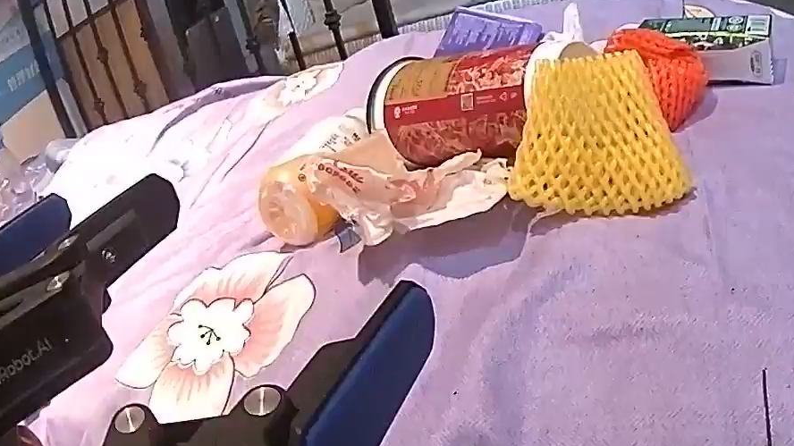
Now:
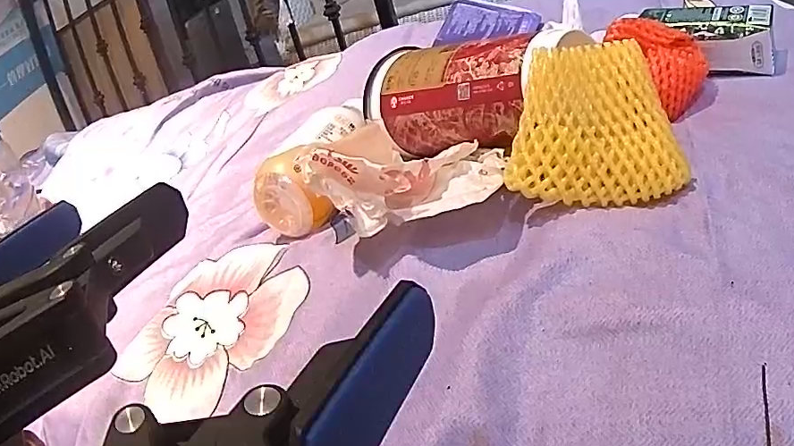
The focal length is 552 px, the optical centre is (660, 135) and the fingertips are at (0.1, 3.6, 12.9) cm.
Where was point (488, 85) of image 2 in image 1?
[491, 95]
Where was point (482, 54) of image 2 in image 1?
[485, 65]
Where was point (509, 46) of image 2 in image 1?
[511, 56]
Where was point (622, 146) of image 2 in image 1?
[623, 156]
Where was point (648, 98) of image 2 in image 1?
[649, 108]
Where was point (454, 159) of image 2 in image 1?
[458, 169]
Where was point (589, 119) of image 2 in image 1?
[591, 129]
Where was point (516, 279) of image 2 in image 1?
[520, 286]
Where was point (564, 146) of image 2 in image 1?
[567, 155]
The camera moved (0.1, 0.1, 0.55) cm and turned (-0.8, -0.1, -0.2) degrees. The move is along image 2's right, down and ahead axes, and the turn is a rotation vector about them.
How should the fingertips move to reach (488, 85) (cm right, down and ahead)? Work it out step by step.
Match in image 1: (491, 95)
Lens distortion: small
Corrected for the turn = (491, 95) rotated by (0.8, 0.1, 0.2) degrees = (492, 87)
Parallax in x = 492 - 488 = 4 px, too small to triangulate
Estimated depth ≈ 33.5 cm
Right of the camera ≈ -10.8 cm
Down from the camera ≈ -3.2 cm
Offset = (right, down, depth) - fingertips = (-10.8, -3.2, 33.5) - (0.1, 3.6, 12.9) = (-10.9, -6.8, 20.6) cm
Would the fingertips close on that exact spot? no
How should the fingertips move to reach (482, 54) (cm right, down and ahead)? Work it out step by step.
Match in image 1: (485, 65)
Lens distortion: small
Corrected for the turn = (485, 65) rotated by (0.8, 0.1, 0.2) degrees = (486, 57)
Parallax in x = 486 - 482 = 4 px, too small to triangulate
Estimated depth ≈ 33.9 cm
Right of the camera ≈ -11.4 cm
Down from the camera ≈ -5.2 cm
Offset = (right, down, depth) - fingertips = (-11.4, -5.2, 33.9) - (0.1, 3.6, 12.9) = (-11.5, -8.8, 21.0) cm
Would the fingertips close on that exact spot? no
